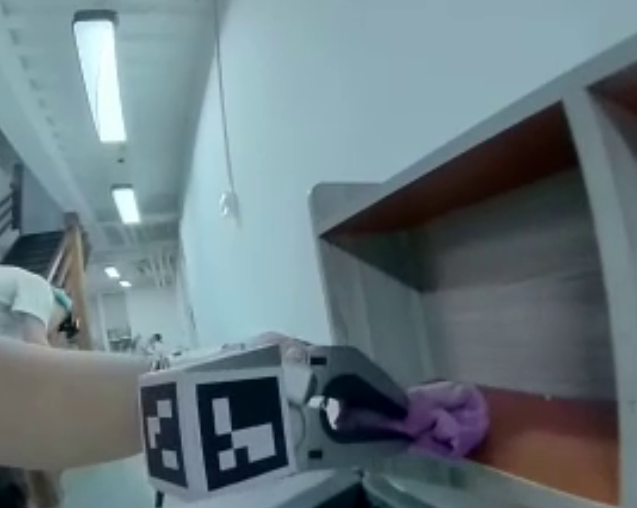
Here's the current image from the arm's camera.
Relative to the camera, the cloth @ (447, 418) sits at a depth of 0.25 m.
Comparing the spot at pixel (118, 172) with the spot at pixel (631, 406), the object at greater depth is the spot at pixel (118, 172).
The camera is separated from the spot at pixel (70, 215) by 3.69 m.
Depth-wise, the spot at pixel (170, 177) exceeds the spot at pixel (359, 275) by 3.46 m.
